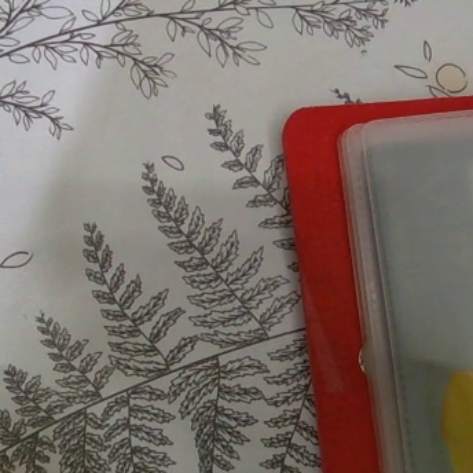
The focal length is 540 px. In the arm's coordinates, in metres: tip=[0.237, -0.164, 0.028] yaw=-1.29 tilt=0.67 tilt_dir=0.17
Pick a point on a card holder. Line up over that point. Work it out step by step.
Card holder: pixel (315, 330)
Where the gripper would land: (193, 391)
Gap right in the image ≈ 0.025 m
Gap up in the image ≈ 0.012 m
Image right, in the arm's axes = (cos(yaw), sin(yaw)) = (cos(-1.29), sin(-1.29)) = (0.277, -0.961)
Image up, in the arm's axes = (-sin(yaw), cos(yaw)) = (0.961, 0.277)
Move = gap right × image right + gap up × image up = 0.025 × (0.277, -0.961) + 0.012 × (0.961, 0.277) = (0.018, -0.021) m
New position = tip + move = (0.237, -0.164) + (0.018, -0.021) = (0.255, -0.185) m
Distance to move = √(0.018² + (-0.021)²) = 0.028 m
Lined up to begin with (within 0.02 m)? 0.028 ≥ 0.02, so no
